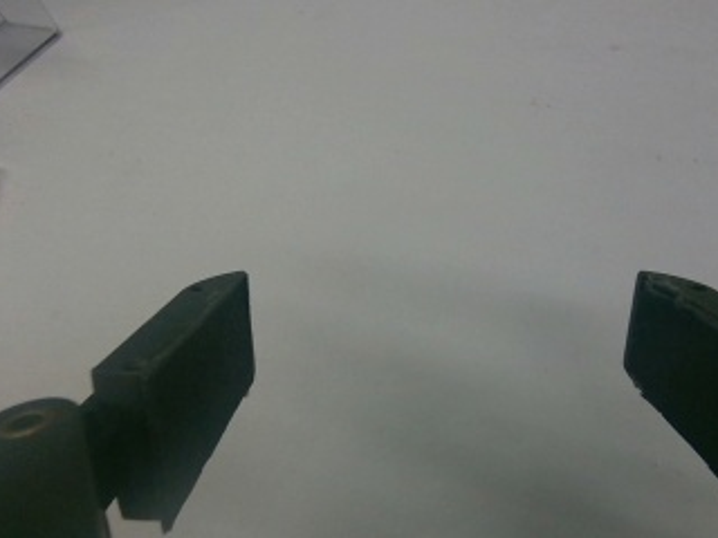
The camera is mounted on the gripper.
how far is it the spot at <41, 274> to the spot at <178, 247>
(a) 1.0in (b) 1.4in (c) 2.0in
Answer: c
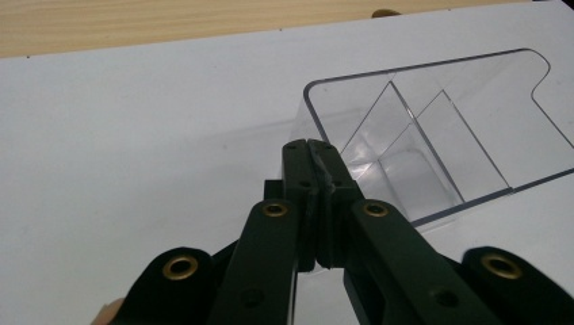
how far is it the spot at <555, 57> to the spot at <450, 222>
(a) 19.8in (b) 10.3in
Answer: b
